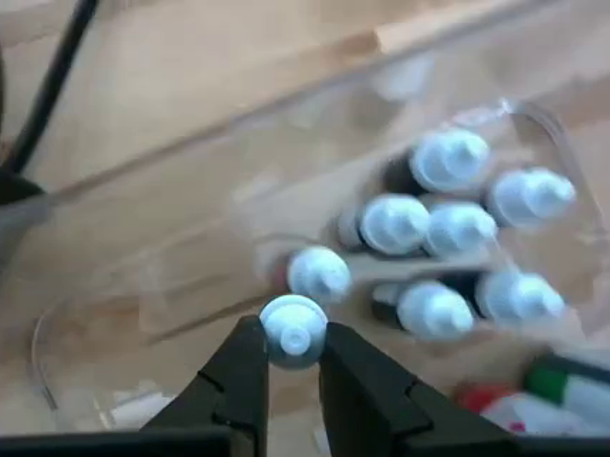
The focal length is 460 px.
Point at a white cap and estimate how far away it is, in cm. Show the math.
Position in the image: (448, 158)
Edge pixels: (410, 160), (488, 160)
Apparent span = 488 - 410 = 78 px
Actual span ≈ 2.4 cm
Depth = focal length · actual span / apparent span = 460 · 2.4 / 78 = 14.2 cm
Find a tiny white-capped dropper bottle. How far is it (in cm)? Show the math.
Position in the image: (461, 232)
Edge pixels: (460, 203), (460, 254)
Apparent span = 254 - 203 = 51 px
Actual span ≈ 1.6 cm
Depth = focal length · actual span / apparent span = 460 · 1.6 / 51 = 14.4 cm
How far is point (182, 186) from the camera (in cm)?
18.0
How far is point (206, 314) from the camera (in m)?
0.180
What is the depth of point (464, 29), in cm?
19.7
